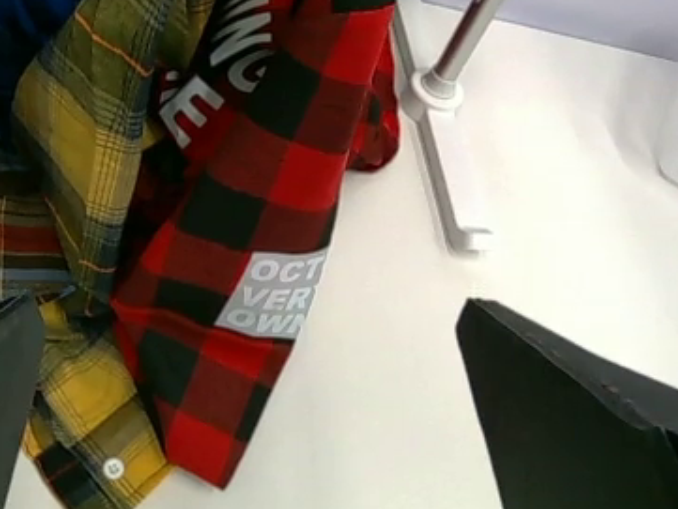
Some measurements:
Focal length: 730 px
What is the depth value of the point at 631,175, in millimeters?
802 millimeters or so.
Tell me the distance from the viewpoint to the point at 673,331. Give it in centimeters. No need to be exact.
Depth: 69 centimeters.
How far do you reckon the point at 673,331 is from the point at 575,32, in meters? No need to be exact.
They're about 0.44 meters apart.
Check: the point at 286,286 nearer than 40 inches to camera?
Yes.
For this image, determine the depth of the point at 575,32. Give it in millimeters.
961 millimeters from the camera.
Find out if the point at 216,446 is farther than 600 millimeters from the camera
No.
